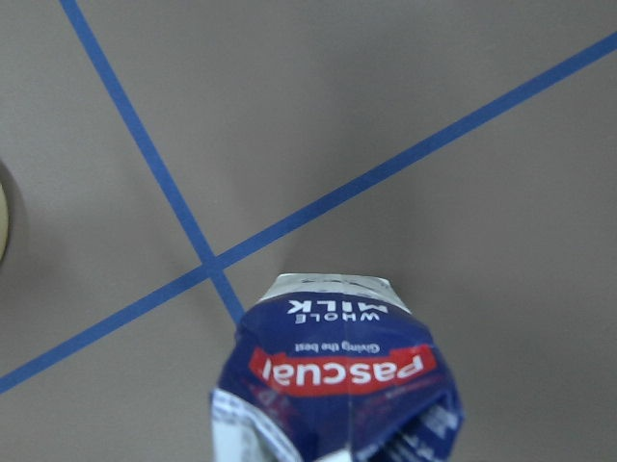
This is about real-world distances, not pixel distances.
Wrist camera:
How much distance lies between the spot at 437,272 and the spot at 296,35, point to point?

roughly 184mm

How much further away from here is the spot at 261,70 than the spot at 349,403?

roughly 182mm

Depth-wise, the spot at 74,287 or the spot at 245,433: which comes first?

the spot at 245,433

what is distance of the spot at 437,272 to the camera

roughly 296mm

